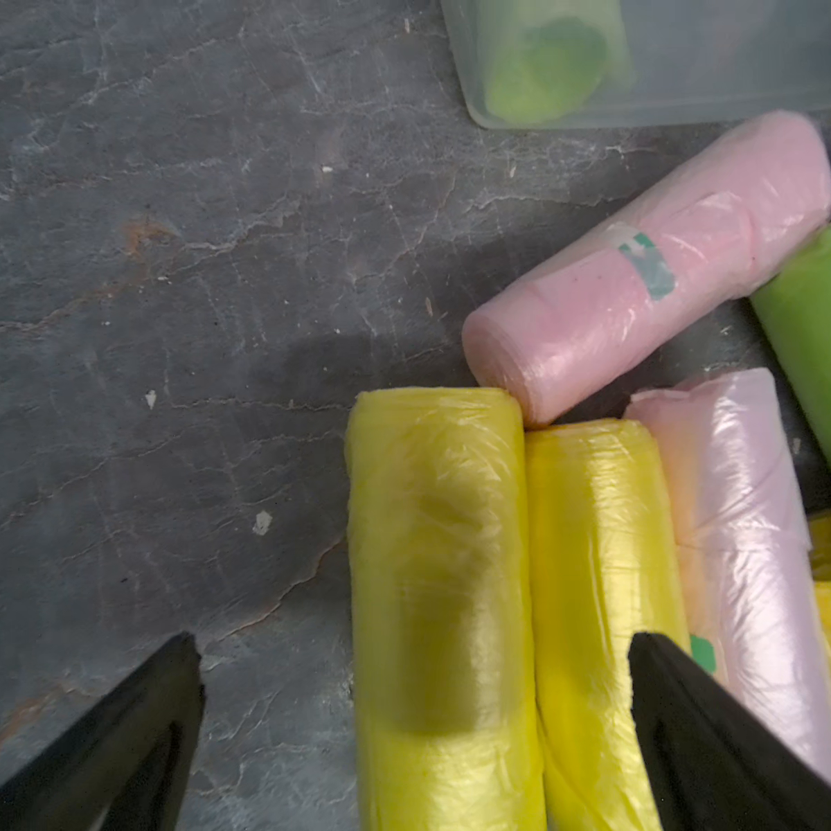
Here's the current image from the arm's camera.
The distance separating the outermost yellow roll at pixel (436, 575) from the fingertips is 4 centimeters.
